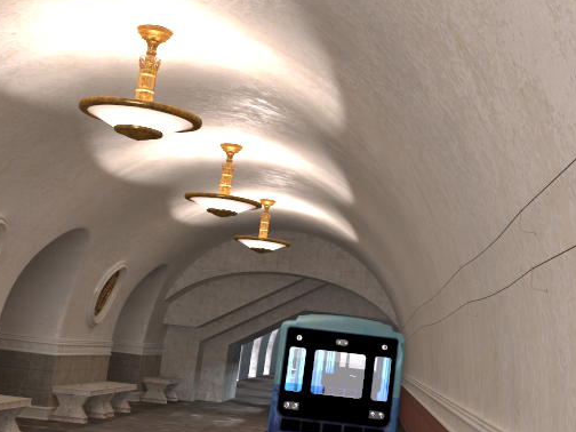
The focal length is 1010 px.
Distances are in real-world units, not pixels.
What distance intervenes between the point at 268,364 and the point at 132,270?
3285cm

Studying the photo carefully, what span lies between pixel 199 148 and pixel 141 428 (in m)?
5.20

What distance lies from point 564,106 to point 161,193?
1327 centimetres

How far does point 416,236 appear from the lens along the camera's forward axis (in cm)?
976

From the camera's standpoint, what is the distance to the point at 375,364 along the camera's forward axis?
683 inches

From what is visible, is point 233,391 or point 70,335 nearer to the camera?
point 70,335

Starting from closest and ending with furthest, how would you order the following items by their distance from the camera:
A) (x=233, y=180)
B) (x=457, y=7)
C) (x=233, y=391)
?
(x=457, y=7) < (x=233, y=180) < (x=233, y=391)

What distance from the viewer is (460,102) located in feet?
15.5

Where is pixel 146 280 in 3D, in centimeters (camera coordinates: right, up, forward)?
(-295, -135, 2190)

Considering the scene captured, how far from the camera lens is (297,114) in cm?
1020

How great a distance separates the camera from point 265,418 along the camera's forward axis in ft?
69.5

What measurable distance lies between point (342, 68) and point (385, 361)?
10889 millimetres

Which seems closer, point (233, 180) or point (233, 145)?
point (233, 145)

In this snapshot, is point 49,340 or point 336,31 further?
point 49,340

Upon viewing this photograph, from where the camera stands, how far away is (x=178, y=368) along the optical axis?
2429 cm

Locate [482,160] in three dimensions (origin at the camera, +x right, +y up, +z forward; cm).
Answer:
(93, 26, 478)

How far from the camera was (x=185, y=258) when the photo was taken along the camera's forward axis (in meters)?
22.0

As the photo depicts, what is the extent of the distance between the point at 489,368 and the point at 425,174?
1.57 m

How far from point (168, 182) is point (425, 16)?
1128 cm

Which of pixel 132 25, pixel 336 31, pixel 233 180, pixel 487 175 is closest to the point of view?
pixel 487 175

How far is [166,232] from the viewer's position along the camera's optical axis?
1875cm

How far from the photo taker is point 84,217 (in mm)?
14655

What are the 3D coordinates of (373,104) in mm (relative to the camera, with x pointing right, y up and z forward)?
(613, 802, 7246)
